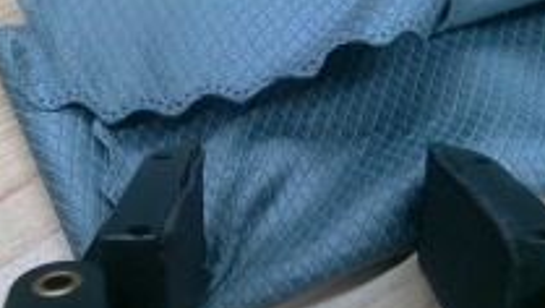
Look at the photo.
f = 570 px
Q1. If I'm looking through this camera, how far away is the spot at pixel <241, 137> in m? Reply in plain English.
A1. The spot at pixel <241, 137> is at a depth of 0.102 m.

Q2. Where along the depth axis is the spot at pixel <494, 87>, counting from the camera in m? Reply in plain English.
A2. In camera coordinates, the spot at pixel <494, 87> has a depth of 0.108 m.

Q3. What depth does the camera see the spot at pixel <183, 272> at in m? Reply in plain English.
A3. The distance between the lens and the spot at pixel <183, 272> is 0.078 m.

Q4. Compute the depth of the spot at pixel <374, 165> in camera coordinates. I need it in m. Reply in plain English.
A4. The camera is separated from the spot at pixel <374, 165> by 0.099 m.

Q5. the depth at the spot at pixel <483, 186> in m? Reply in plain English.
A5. The z-distance from the camera to the spot at pixel <483, 186> is 0.079 m.

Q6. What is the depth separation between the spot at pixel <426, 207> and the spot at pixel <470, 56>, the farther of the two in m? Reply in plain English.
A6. The depth gap between the spot at pixel <426, 207> and the farther spot at pixel <470, 56> is 0.021 m.

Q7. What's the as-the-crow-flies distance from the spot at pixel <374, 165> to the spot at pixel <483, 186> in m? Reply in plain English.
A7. The straight-line distance between the spot at pixel <374, 165> and the spot at pixel <483, 186> is 0.023 m.

